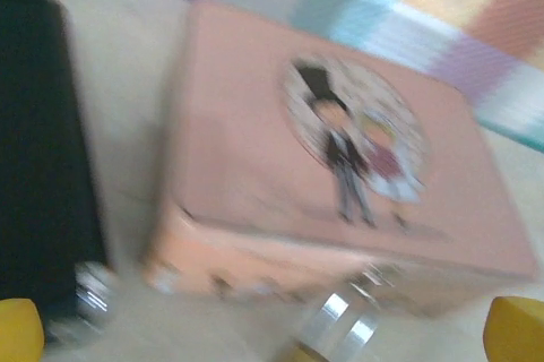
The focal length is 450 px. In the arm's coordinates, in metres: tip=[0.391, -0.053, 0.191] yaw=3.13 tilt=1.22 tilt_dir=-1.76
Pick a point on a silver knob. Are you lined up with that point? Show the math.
Silver knob: pixel (91, 295)
Going straight down, the gripper lands: below the picture
Error right in the picture ≈ -0.028 m
Error up in the picture ≈ 0.041 m
Picture right, in the arm's axes = (cos(yaw), sin(yaw)) = (cos(3.13), sin(3.13)) = (-1.000, 0.012)
Picture up, in the arm's axes = (-sin(yaw), cos(yaw)) = (-0.012, -1.000)
Move = error right × picture right + error up × picture up = -0.028 × (-1.000, 0.012) + 0.041 × (-0.012, -1.000) = (0.028, -0.041) m
Target = tip + move = (0.391, -0.053) + (0.028, -0.041) = (0.419, -0.094) m
Length of the move = √(0.028² + (-0.041)²) = 0.050 m
Lined up (within 0.02 m)? 0.050 ≥ 0.02, so no
